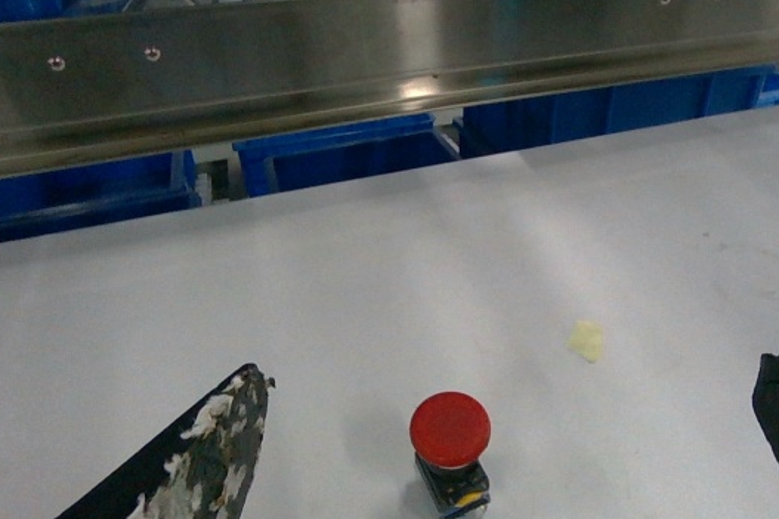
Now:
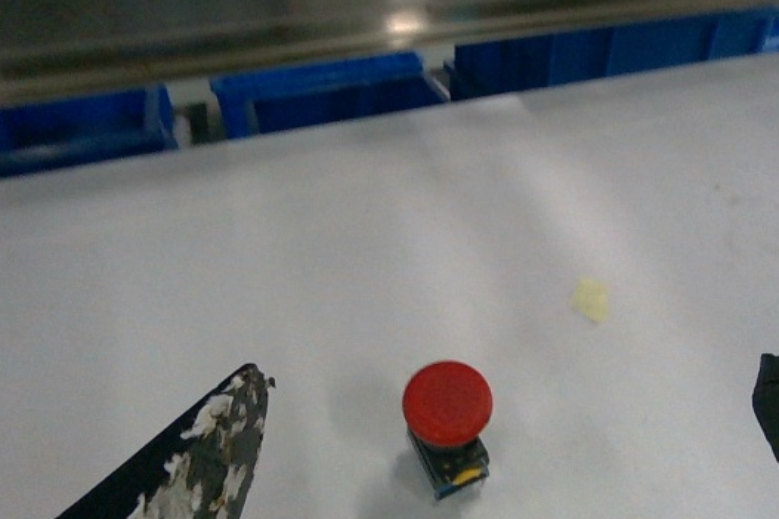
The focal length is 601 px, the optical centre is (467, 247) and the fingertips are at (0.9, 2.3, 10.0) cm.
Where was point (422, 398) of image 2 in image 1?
[427, 425]
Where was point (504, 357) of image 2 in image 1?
[505, 391]
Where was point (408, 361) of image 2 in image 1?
[416, 395]
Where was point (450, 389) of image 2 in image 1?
[452, 416]
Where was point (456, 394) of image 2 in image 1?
[457, 420]
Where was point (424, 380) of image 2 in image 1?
[429, 409]
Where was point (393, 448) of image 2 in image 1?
[403, 476]
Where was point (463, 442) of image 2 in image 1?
[464, 465]
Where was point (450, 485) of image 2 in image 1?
[453, 508]
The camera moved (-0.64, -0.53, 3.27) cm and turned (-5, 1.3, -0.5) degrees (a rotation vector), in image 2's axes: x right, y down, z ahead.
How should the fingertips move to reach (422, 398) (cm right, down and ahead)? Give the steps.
In image 1: (427, 425)
Lens distortion: small
Corrected for the turn = (427, 425) rotated by (5, -1.3, 0.5) degrees = (413, 369)
Parallax in y = 369 − 398 = -29 px
Pixels from centre = 369 − 247 = 122 px
Depth = (focal length × move down − pixels from centre × move ahead) ÷ parallax = (601 × (-0.53) − 122 × 3.27) ÷ (-29) = (-318.53 − 398.94) ÷ (-29) = -717.47 ÷ (-29) = 24.7 cm
Right of the camera = (x − centre x) × depth ÷ focal length = (422 − 467) × 24.7 ÷ 601 = -1.8 cm
Down from the camera = (y − centre y) × depth ÷ focal length = (398 − 247) × 24.7 ÷ 601 = 6.2 cm
Offset = (right, down, depth) − fingertips = (-1.8, 6.2, 24.7) − (0.9, 2.3, 10.0) = (-2.7, 3.9, 14.7) cm
Would the fingertips close on that exact spot? no
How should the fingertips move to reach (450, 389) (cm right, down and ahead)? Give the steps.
In image 1: (452, 416)
Lens distortion: small
Corrected for the turn = (452, 416) rotated by (5, -1.3, 0.5) degrees = (438, 361)
Parallax in y = 361 − 389 = -28 px
Pixels from centre = 361 − 247 = 114 px
Depth = (focal length × move down − pixels from centre × move ahead) ÷ parallax = (601 × (-0.53) − 114 × 3.27) ÷ (-28) = (-318.53 − 372.78) ÷ (-28) = -691.31 ÷ (-28) = 24.7 cm
Right of the camera = (x − centre x) × depth ÷ focal length = (450 − 467) × 24.7 ÷ 601 = -0.7 cm
Down from the camera = (y − centre y) × depth ÷ focal length = (389 − 247) × 24.7 ÷ 601 = 5.8 cm
Offset = (right, down, depth) − fingertips = (-0.7, 5.8, 24.7) − (0.9, 2.3, 10.0) = (-1.6, 3.5, 14.7) cm
Would the fingertips close on that exact spot? no
